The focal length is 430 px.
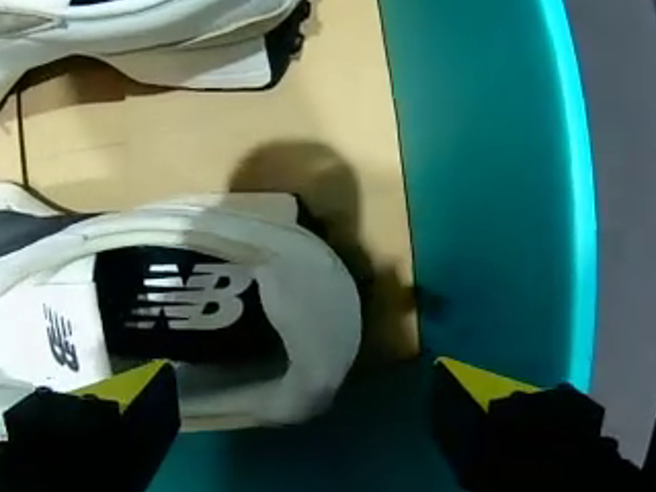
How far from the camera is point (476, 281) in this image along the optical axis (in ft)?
0.568

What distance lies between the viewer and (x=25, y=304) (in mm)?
124

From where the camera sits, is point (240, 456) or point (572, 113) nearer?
point (572, 113)

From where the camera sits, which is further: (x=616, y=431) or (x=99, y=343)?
(x=616, y=431)

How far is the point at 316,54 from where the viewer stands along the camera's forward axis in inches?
8.56

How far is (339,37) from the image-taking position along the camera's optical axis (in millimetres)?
218

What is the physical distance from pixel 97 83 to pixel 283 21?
0.107m

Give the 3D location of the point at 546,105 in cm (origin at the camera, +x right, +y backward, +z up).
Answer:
(6.3, -10.9, 3.9)

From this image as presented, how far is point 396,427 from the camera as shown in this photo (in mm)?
179

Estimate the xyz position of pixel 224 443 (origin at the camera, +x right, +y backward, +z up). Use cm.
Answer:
(-4.6, -18.0, -9.1)

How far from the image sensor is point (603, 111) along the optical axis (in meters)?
0.267

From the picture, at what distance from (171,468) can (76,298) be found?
0.283 ft

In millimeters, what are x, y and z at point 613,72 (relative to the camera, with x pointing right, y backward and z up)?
(226, -265, 128)

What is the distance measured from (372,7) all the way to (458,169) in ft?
0.383

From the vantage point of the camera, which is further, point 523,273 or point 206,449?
point 206,449

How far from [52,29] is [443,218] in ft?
0.579

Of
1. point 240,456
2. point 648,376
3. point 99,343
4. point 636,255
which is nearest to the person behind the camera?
point 99,343

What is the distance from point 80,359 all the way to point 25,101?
161 mm

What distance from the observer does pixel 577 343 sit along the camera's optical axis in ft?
0.373

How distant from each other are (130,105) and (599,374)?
1.268 ft

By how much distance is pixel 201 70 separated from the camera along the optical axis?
0.186 metres

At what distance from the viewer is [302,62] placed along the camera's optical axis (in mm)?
217

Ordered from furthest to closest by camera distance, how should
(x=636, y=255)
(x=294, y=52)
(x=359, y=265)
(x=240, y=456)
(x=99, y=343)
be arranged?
(x=636, y=255)
(x=359, y=265)
(x=294, y=52)
(x=240, y=456)
(x=99, y=343)
